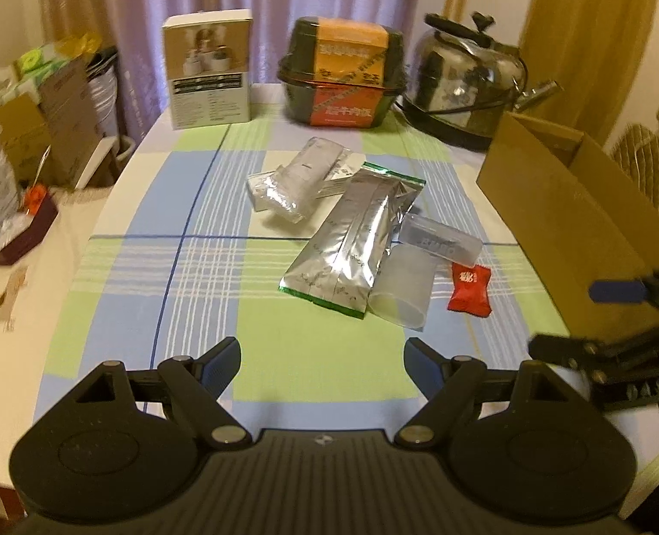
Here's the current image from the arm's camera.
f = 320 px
Of the two, pixel <241, 49> and pixel <130, 145>, which is closest to the camera? -> Pixel <241, 49>.
distance from camera to pixel <185, 18>? -> Approx. 0.334m.
Which is at less depth: pixel <148, 354> or pixel <229, 159>? -> Pixel <148, 354>.
Pixel <527, 57> — depth? -> Approx. 0.537m.
